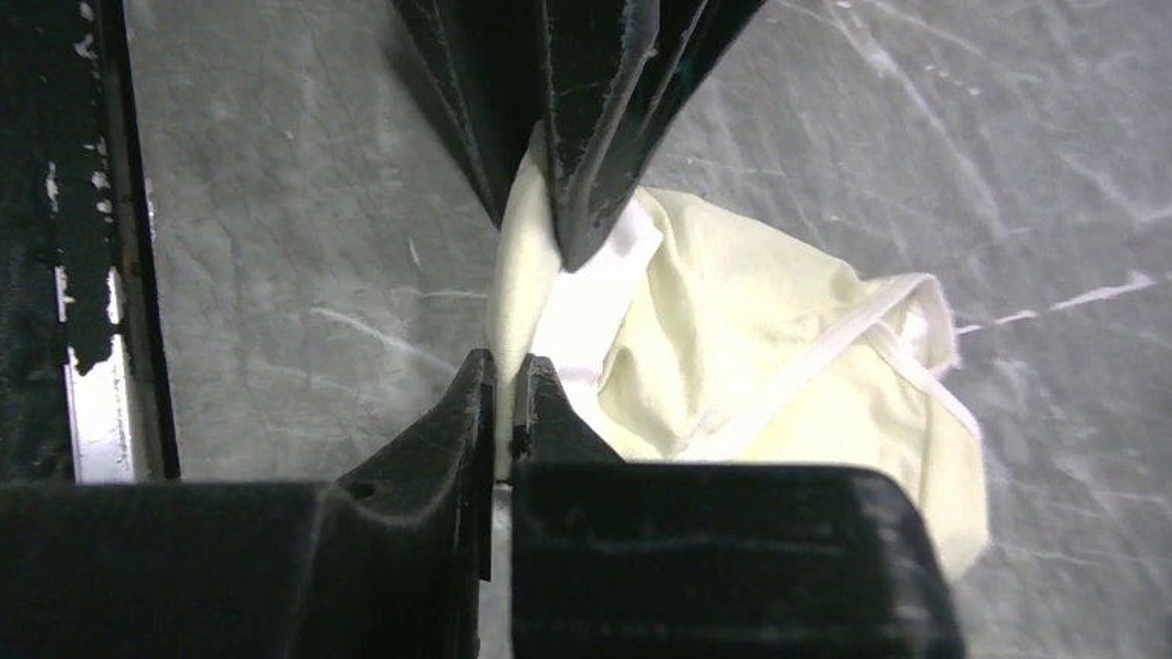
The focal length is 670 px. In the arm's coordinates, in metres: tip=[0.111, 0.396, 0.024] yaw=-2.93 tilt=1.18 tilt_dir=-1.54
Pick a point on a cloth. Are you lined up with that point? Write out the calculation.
Cloth: pixel (739, 357)
Going straight down, the gripper lands at: (493, 381)
Offset right in the image ~ 0.075 m
Offset up in the image ~ 0.011 m
Image right, in the arm's axes = (cos(yaw), sin(yaw)) = (cos(-2.93), sin(-2.93)) = (-0.978, -0.210)
Image up, in the arm's axes = (-sin(yaw), cos(yaw)) = (0.210, -0.978)
Move = offset right * image right + offset up * image up = 0.075 * (-0.978, -0.210) + 0.011 * (0.210, -0.978) = (-0.071, -0.027) m
New position = tip + move = (0.111, 0.396) + (-0.071, -0.027) = (0.040, 0.369) m
Length of the move = sqrt((-0.071)**2 + (-0.027)**2) = 0.076 m
Lined up (within 0.02 m)? 0.076 >= 0.02, so no
